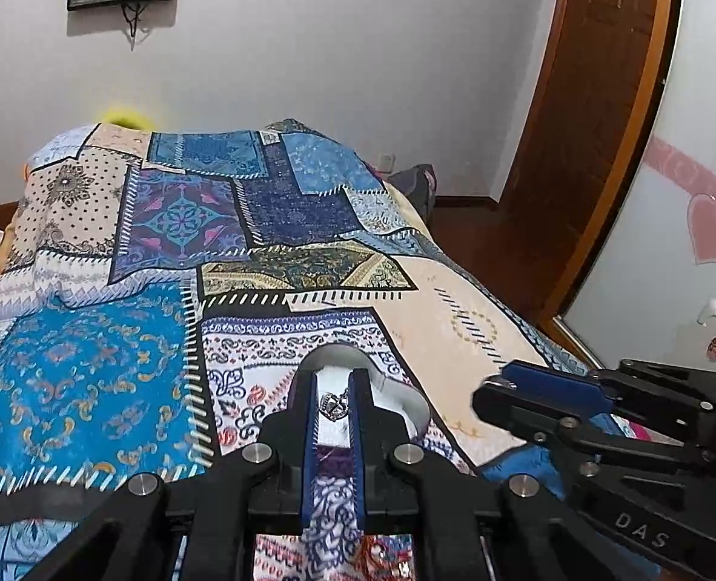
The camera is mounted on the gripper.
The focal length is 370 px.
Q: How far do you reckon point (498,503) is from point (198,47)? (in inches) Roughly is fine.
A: 58 inches.
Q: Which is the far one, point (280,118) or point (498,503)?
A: Point (280,118).
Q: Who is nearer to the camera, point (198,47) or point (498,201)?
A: Point (198,47).
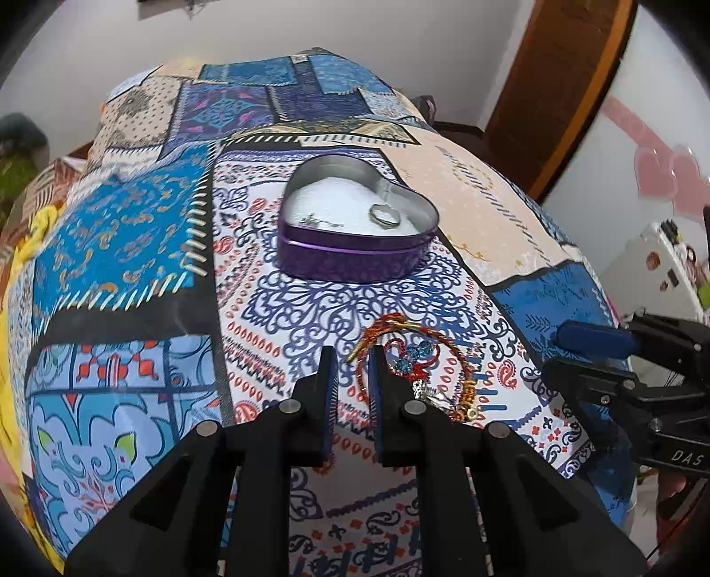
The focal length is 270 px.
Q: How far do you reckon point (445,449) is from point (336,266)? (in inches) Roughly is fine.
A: 4 inches.
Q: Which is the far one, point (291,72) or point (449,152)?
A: Point (291,72).
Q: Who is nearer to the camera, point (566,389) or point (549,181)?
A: Point (566,389).
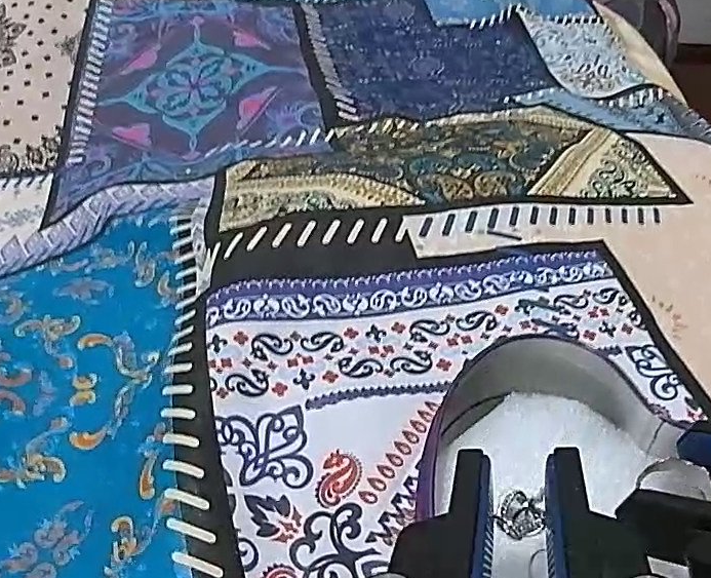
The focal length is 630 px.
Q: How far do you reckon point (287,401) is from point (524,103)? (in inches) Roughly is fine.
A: 13 inches.
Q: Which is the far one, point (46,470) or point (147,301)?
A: Point (147,301).
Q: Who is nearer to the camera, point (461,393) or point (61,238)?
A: Point (461,393).
